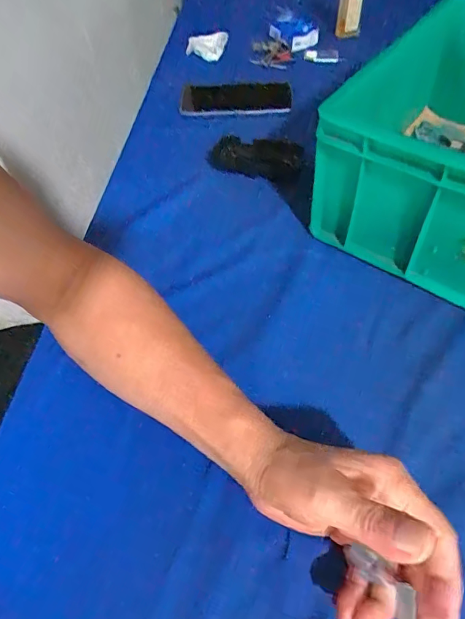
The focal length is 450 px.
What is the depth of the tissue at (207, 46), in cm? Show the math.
Opposite edges: (186, 46), (226, 46)
Actual size ≈ 6.5 cm
Size in pixels = 226 − 186 = 40 px
Depth = focal length × actual size ÷ size in pixels = 450 × 6.5 ÷ 40 = 73.1 cm
